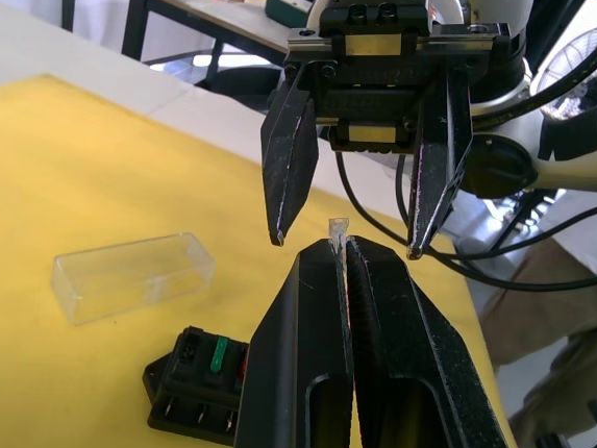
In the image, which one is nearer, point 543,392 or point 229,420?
point 229,420

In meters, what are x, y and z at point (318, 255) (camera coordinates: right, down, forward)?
(0.004, 0.006, 0.085)

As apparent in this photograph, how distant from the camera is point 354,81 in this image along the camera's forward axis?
15.4cm

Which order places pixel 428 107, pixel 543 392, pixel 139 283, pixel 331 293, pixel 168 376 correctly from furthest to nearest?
1. pixel 543 392
2. pixel 139 283
3. pixel 168 376
4. pixel 428 107
5. pixel 331 293

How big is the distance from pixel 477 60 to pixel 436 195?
56mm

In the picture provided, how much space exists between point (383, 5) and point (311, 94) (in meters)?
0.04

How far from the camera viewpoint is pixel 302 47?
0.502ft

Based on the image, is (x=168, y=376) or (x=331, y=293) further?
(x=168, y=376)

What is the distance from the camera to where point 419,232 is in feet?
0.36

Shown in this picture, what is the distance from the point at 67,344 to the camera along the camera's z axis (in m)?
0.22

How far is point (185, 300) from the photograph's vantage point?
0.885 feet

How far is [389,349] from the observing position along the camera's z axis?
0.06 m

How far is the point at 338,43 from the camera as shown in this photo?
0.14 meters

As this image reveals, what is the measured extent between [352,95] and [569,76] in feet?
0.39

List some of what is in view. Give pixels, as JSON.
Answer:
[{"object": "tiny clear-grey fuse", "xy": [337, 230]}, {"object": "clear cover", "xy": [134, 274]}]

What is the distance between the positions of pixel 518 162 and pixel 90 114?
408mm

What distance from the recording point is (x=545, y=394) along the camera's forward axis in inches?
36.42

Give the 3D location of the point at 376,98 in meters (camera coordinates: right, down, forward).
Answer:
(0.030, -0.048, 0.156)
